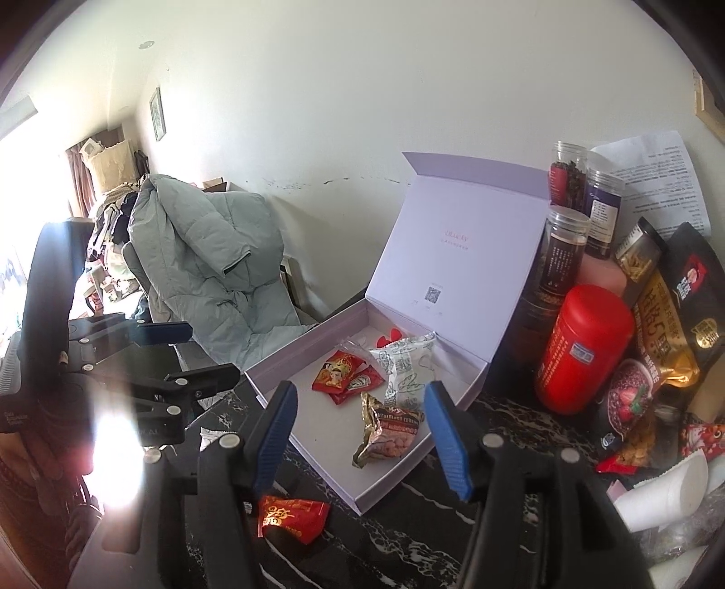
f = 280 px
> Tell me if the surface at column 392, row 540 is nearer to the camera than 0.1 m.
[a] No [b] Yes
[a] No
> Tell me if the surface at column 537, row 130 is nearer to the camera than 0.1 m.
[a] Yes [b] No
[b] No
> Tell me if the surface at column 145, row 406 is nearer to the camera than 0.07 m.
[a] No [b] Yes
[a] No
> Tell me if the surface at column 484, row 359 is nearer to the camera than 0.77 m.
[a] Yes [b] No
[a] Yes
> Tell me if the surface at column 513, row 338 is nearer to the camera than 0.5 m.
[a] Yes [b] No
[a] Yes
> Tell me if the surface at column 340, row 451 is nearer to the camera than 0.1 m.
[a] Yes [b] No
[b] No
